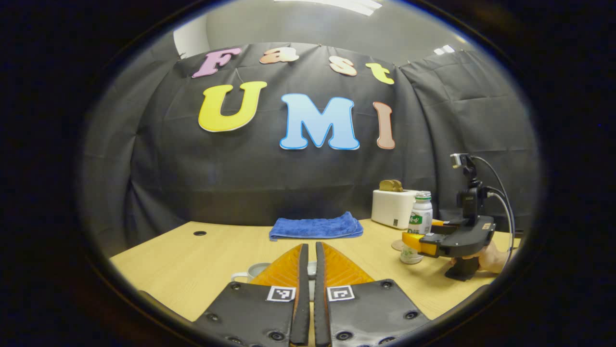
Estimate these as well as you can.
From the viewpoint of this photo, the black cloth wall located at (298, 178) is 685 millimeters away.
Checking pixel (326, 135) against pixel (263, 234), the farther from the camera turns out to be pixel (326, 135).
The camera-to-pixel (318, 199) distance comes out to 707 millimeters.
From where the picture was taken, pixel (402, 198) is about 523 millimeters away.
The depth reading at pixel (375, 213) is 691 millimeters.
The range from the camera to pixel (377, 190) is 695 millimeters.
